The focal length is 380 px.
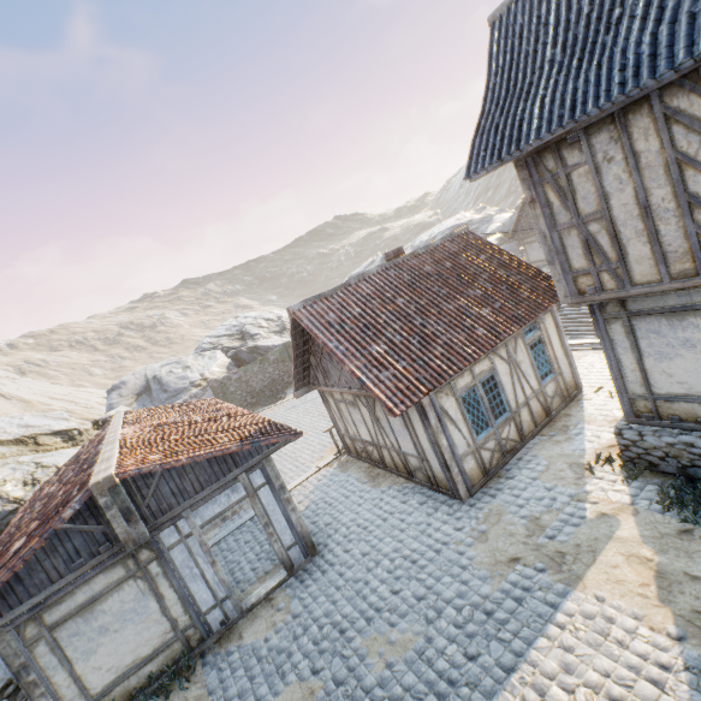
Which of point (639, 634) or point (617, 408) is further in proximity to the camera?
point (617, 408)

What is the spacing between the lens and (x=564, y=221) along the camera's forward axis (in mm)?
7043

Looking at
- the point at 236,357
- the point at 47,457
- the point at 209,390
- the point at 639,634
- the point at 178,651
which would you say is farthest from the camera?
the point at 236,357

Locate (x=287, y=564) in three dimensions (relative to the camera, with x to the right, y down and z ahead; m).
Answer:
(-1.57, 5.29, 9.62)

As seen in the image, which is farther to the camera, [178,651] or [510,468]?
[510,468]

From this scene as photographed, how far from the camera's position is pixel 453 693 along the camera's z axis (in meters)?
5.94

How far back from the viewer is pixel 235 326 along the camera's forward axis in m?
40.2

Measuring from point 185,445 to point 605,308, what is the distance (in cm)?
992

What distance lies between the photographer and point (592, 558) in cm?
708

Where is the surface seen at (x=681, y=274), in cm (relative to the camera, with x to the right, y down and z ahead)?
(508, -117, 609)

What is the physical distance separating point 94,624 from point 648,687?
9303mm

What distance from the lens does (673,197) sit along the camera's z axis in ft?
18.8

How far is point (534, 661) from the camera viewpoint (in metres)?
5.92

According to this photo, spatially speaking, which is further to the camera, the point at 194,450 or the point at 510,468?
the point at 510,468

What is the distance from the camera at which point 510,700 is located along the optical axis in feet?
18.3

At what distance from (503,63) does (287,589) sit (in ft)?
40.6

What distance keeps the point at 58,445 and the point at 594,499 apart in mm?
24808

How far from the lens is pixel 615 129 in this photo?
19.3 ft

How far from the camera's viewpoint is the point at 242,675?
25.0ft

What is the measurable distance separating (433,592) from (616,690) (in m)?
3.07

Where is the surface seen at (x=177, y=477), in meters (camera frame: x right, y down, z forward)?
(-3.83, 2.80, 8.42)

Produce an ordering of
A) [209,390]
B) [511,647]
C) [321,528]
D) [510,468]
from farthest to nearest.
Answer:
1. [209,390]
2. [321,528]
3. [510,468]
4. [511,647]

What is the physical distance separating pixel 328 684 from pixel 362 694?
0.70 metres
